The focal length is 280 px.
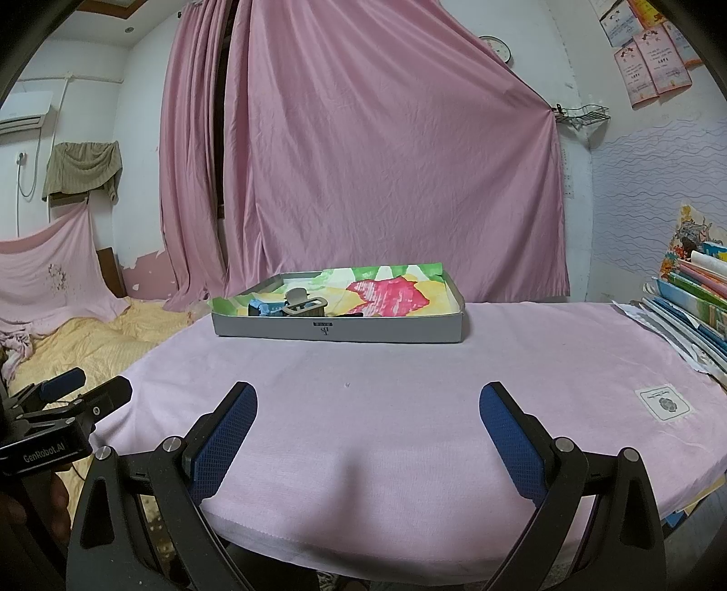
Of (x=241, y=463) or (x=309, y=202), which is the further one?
(x=309, y=202)

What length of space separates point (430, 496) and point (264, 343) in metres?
0.275

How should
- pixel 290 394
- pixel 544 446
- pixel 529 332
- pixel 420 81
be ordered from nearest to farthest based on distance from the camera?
pixel 544 446
pixel 290 394
pixel 529 332
pixel 420 81

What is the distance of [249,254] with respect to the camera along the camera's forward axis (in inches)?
44.55

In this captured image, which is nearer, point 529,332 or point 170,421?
point 170,421

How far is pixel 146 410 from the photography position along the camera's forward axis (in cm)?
19.9

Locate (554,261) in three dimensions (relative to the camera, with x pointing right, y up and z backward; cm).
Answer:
(84.6, 20.3, -103.6)

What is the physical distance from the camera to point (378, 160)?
1058mm

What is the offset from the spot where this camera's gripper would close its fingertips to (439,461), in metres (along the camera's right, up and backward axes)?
(0.048, -0.065, -0.031)

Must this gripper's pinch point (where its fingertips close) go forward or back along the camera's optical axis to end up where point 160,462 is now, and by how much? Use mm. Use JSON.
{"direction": "back", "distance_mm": 75}

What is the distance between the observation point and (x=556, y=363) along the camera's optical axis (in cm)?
24.7

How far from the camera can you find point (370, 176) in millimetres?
1078

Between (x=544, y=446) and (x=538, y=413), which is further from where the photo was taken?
(x=538, y=413)

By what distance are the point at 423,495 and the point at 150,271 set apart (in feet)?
7.804

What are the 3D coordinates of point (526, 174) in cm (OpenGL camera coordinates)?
(67.9, 55.9, -94.1)

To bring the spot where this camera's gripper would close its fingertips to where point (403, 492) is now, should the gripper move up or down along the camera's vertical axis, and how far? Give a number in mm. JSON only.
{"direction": "down", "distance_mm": 74}

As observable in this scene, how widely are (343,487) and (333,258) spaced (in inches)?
41.97

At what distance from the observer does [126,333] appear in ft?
3.989

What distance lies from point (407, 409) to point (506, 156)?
1.162m

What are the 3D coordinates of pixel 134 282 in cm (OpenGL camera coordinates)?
(-202.2, 20.9, -181.9)

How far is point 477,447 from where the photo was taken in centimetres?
16.6

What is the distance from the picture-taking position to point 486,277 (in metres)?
1.072

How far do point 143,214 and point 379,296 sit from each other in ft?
6.950

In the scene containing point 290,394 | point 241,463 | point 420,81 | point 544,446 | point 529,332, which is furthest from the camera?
point 420,81

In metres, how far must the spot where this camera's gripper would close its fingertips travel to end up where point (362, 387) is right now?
0.125

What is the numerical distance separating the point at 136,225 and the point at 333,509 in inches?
96.23

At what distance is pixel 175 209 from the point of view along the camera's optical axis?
4.736ft
